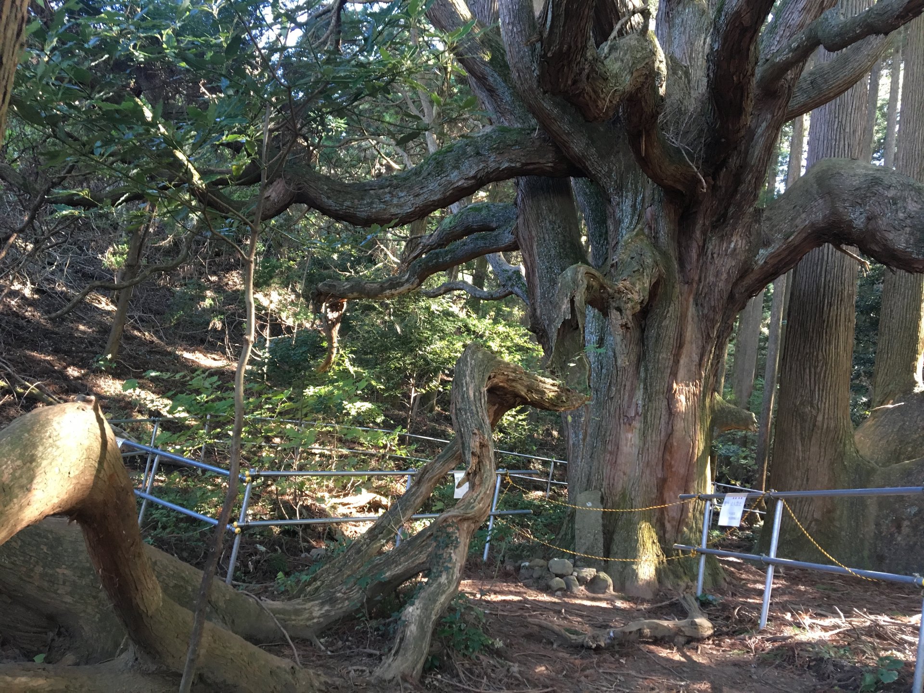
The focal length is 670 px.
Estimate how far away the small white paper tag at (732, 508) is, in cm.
597.7
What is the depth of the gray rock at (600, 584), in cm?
664.8
